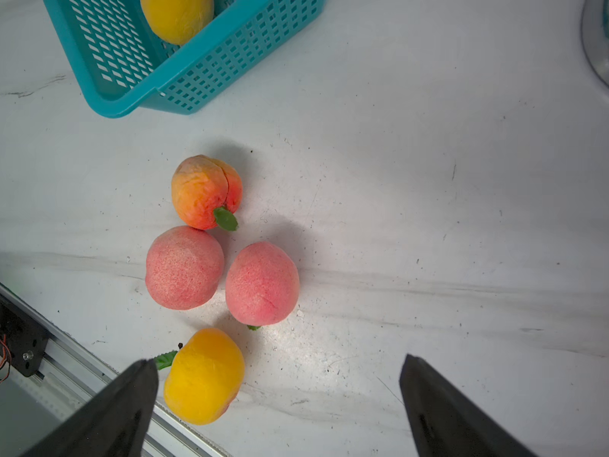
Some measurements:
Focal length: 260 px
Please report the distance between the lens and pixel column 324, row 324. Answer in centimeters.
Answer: About 27 centimeters from the camera.
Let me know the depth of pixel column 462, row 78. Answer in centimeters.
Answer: Its depth is about 26 centimeters.
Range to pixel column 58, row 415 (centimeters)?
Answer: Its depth is about 32 centimeters.
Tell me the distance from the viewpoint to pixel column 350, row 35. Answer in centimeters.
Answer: It's 27 centimeters away.
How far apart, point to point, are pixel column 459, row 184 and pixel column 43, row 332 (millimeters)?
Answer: I get 545 millimeters.
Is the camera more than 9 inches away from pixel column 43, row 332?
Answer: Yes
